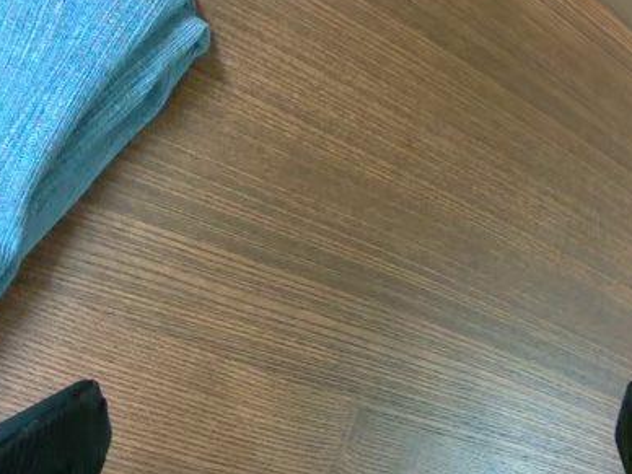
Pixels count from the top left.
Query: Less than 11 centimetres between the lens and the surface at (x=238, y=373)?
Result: nope
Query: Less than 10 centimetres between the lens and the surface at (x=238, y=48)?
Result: nope
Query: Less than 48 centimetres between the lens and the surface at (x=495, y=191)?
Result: yep
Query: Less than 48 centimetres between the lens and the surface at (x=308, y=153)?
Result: yep
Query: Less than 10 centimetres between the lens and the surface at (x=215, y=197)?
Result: nope
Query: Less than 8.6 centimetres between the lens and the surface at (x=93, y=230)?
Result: nope
